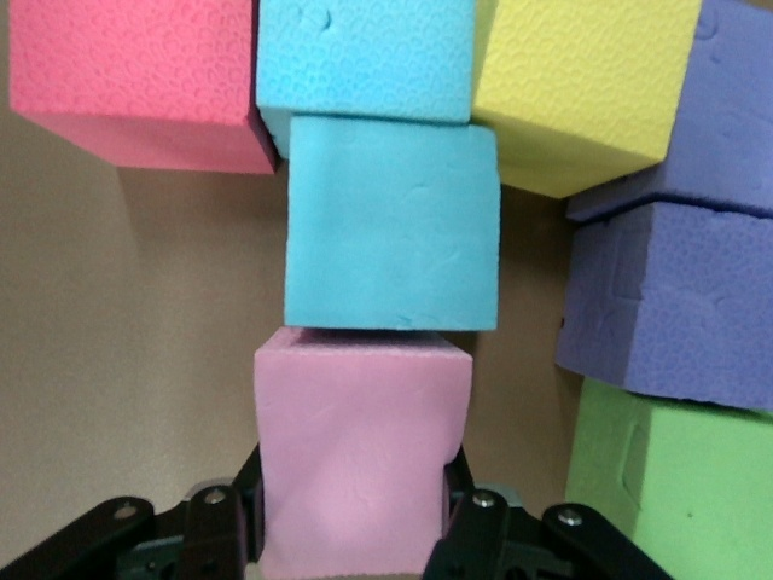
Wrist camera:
Reading this photo left to right like a line of text, which comes first, the lilac block at pixel x=669, y=313 or the pink block at pixel x=364, y=411? The pink block.
After the blue block at pixel x=393, y=244 and the lilac block at pixel x=669, y=313 trade places, the blue block at pixel x=393, y=244 ends up on which side of where it started in the image, left or right? Right.
